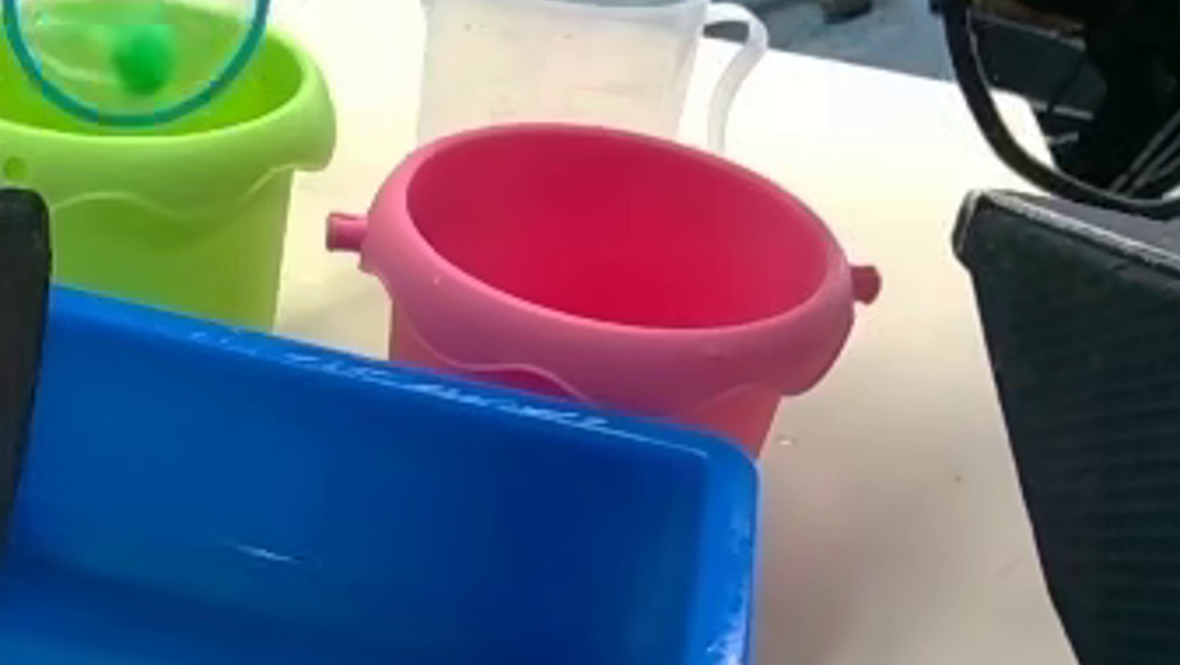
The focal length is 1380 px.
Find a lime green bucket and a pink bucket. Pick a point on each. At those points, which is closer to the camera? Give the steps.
Lime green bucket: pixel (166, 215), depth ≈ 33.2 cm
Pink bucket: pixel (600, 267), depth ≈ 36.9 cm
Compare the depths: 33.2 < 36.9
Closer: lime green bucket
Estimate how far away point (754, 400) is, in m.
0.30
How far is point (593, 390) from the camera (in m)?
0.28
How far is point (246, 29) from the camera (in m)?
0.37
